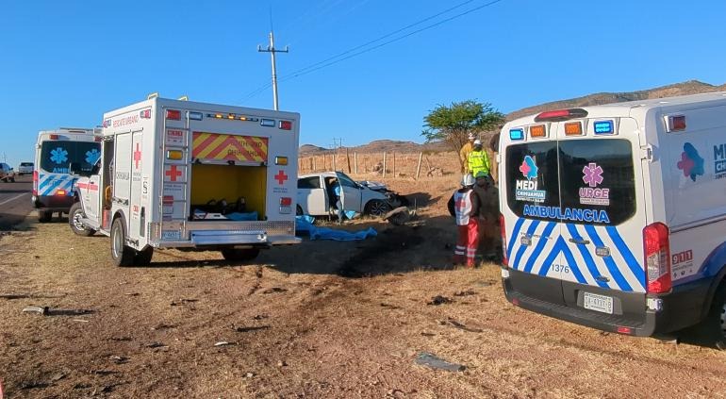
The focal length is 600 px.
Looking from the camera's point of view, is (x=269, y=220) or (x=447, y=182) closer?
(x=269, y=220)

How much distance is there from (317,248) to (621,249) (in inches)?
327

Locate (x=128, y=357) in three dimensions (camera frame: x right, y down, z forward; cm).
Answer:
(-210, 142, 541)

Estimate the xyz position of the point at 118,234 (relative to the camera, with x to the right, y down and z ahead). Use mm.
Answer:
(-4177, 596, 10273)

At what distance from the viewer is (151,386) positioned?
4.71 meters

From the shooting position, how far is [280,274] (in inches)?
393

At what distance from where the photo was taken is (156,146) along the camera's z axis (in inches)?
344

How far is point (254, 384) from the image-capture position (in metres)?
4.83

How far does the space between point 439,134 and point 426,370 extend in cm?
3396

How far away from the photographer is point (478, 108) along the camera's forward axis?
1471 inches

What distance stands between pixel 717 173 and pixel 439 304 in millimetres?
3530

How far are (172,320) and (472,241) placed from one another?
5.18 metres

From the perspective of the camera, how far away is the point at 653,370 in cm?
521

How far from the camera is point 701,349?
18.5 feet

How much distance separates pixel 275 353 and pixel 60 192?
14.5 m

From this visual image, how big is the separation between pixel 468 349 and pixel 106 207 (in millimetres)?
8447

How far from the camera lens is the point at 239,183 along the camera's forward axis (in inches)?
451

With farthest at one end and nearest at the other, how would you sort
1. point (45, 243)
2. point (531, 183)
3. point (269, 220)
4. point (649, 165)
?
point (45, 243) → point (269, 220) → point (531, 183) → point (649, 165)

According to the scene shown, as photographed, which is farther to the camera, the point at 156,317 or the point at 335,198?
the point at 335,198

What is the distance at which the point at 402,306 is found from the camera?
7.64m

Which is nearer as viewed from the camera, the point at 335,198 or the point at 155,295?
the point at 155,295

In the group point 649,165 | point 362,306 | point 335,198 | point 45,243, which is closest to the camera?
point 649,165

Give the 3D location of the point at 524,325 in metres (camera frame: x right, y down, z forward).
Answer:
(1.79, 1.39, 6.64)
